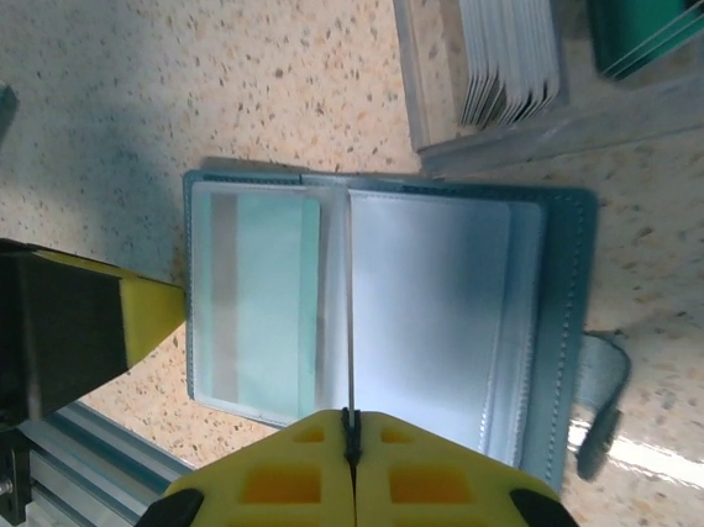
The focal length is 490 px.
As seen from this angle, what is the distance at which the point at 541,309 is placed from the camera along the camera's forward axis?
0.461 feet

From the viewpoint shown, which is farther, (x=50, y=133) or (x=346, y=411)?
(x=50, y=133)

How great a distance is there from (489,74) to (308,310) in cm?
11.1

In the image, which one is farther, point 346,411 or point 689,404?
point 689,404

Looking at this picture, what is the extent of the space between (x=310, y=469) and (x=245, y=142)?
15.4 cm

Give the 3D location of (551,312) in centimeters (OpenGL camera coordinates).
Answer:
(5.7, -1.4, -14.0)

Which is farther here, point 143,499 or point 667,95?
point 143,499

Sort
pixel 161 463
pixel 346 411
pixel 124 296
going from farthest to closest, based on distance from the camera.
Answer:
pixel 161 463 > pixel 124 296 > pixel 346 411

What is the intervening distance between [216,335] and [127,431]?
0.121m

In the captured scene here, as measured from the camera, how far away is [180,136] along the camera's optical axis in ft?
0.710

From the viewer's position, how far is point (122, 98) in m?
0.235

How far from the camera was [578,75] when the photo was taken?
0.431 feet

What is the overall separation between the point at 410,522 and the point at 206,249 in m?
0.162

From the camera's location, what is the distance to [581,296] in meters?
0.137

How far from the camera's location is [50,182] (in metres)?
0.280

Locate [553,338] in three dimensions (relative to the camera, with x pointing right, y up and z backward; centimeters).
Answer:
(5.8, -2.2, -14.0)

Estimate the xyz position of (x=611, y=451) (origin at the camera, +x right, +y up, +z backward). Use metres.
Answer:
(0.076, -0.055, -0.140)

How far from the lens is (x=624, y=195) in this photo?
0.427 feet

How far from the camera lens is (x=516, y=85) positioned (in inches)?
3.46

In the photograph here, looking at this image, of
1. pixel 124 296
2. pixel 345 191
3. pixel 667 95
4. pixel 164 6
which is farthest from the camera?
pixel 164 6

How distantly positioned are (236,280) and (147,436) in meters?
0.129

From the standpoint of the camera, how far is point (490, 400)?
147 mm

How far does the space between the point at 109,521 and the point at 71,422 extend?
6.6 cm
